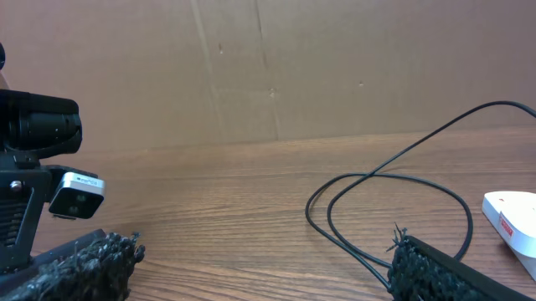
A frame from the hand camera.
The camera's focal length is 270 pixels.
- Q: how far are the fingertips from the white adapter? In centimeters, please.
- 33.3cm
